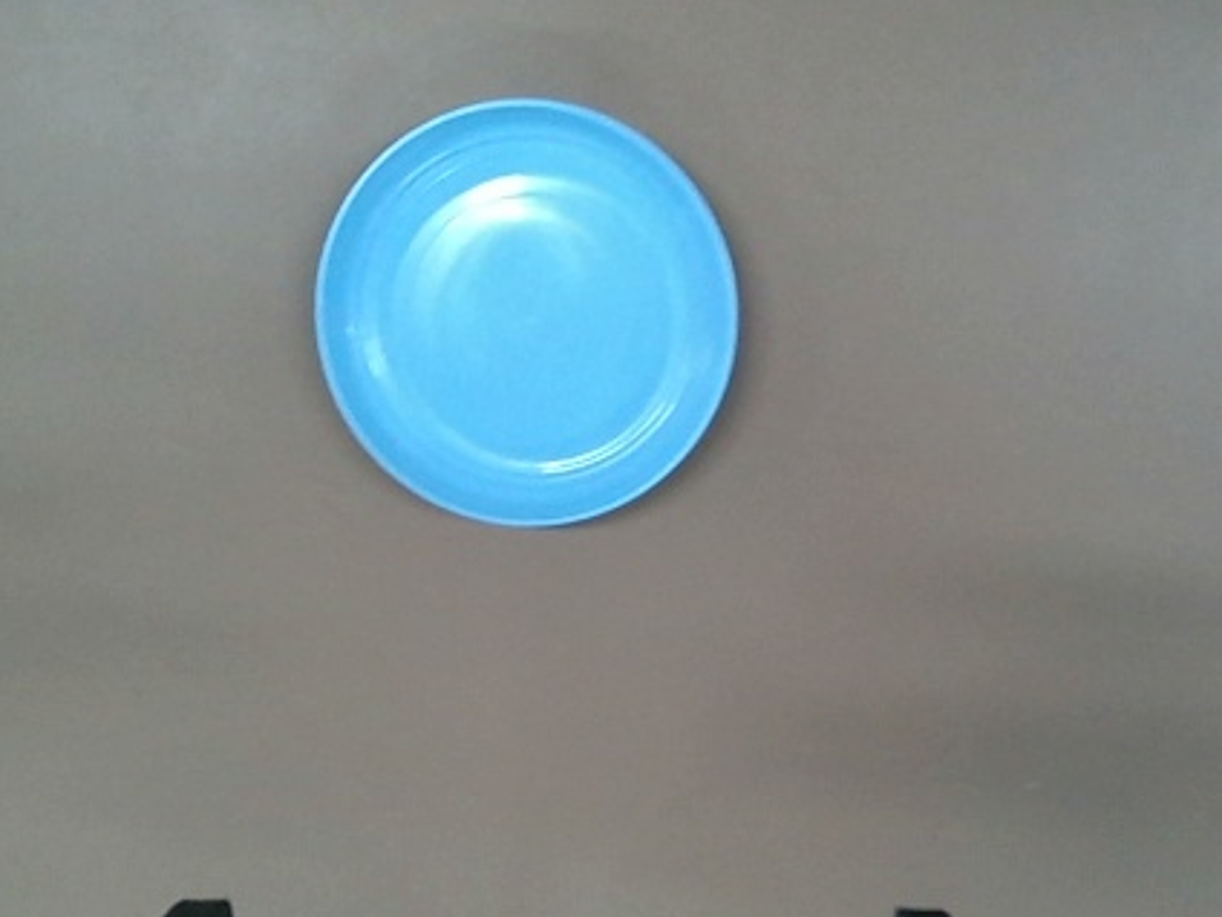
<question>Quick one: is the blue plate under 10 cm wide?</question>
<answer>no</answer>
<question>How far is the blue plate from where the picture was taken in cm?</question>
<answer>54.3 cm</answer>
